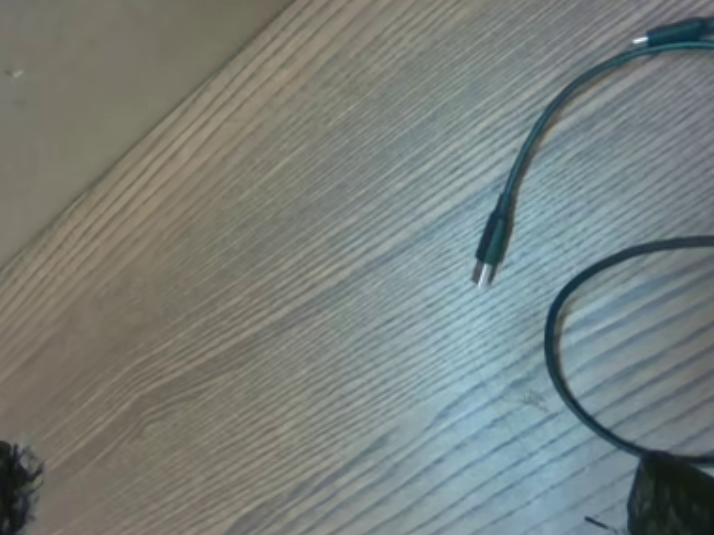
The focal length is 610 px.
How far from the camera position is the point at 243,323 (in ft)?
1.286

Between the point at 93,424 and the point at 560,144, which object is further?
the point at 93,424

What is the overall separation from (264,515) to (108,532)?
0.133 meters

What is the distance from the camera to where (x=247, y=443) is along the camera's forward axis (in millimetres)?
389

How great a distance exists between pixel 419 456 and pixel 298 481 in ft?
0.261

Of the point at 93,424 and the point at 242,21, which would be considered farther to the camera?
the point at 93,424

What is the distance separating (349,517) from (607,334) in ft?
0.588

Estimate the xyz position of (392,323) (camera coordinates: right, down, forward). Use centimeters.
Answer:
(2.0, 3.2, 35.3)

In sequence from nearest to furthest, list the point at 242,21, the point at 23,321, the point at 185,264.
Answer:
the point at 242,21
the point at 185,264
the point at 23,321

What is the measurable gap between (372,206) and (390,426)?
128 mm

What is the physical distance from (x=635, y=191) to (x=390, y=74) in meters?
0.150

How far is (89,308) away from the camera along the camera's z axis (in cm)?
44.3

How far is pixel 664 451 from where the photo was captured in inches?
11.77

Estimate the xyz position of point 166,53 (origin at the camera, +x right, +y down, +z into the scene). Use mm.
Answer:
(-118, -132, 371)

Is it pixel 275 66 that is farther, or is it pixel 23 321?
pixel 23 321

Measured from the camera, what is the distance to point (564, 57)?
0.321m

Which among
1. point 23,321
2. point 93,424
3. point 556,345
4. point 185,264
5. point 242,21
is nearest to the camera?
point 556,345

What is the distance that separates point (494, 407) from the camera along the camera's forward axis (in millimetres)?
330

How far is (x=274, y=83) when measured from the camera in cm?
38.8

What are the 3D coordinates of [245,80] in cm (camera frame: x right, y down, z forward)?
(-7.3, -12.3, 39.7)

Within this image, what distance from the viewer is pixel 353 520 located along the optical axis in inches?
14.14

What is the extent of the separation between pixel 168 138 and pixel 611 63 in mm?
283

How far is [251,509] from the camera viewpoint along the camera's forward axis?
1.266 feet
